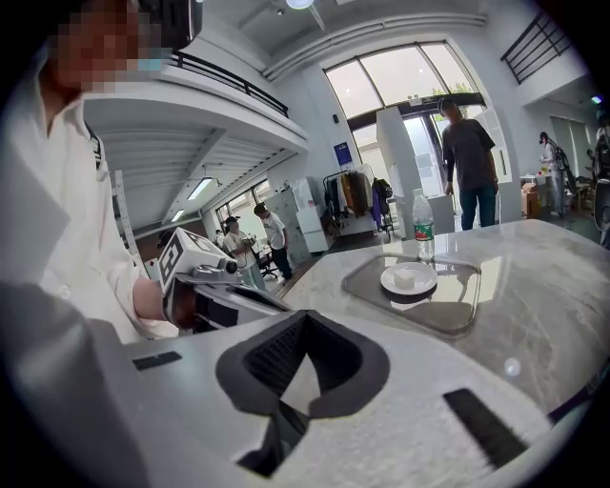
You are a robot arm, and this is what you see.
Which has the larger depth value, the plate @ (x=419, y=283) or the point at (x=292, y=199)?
That would be the point at (x=292, y=199).

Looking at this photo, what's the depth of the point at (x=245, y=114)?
Close to 1.48 metres.

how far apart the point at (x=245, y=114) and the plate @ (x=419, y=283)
Close to 2.39 metres.

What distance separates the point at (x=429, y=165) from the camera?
2.31 metres.

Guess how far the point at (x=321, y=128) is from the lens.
Its depth is about 2.79 metres.

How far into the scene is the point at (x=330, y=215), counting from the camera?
It's about 2.95 metres away.

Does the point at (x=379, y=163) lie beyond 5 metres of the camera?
No

